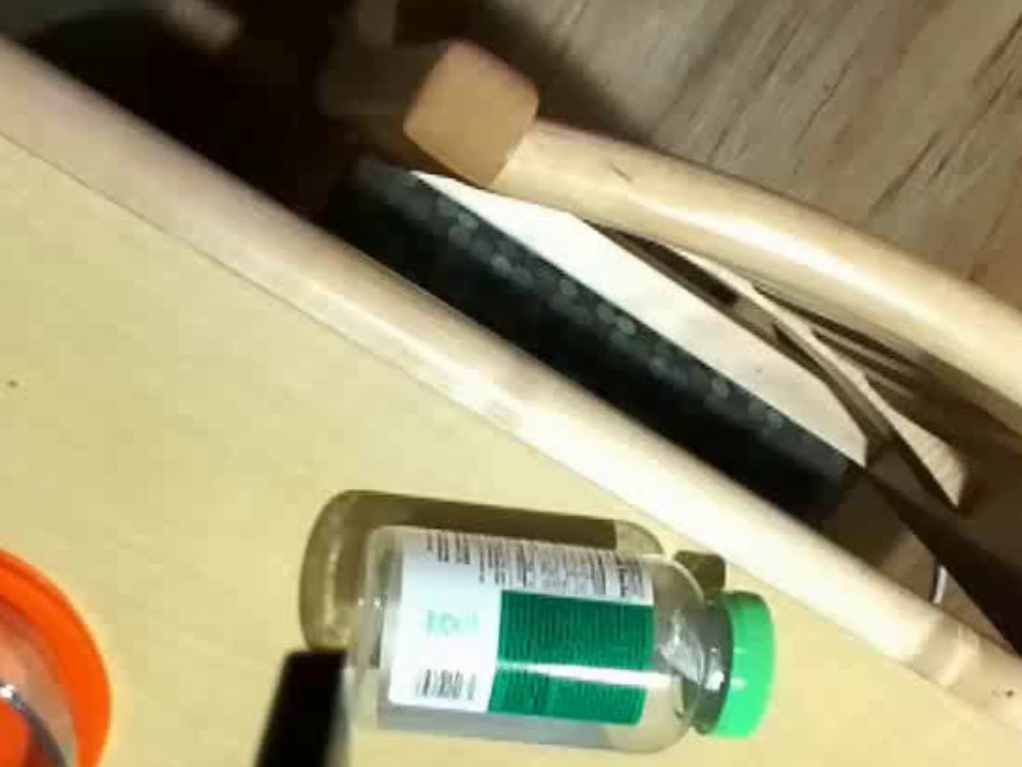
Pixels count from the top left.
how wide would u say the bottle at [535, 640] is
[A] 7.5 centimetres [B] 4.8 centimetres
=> A
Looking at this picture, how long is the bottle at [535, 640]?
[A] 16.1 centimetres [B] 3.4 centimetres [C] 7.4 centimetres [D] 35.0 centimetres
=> A
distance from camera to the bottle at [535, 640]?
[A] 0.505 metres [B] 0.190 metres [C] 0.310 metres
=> A
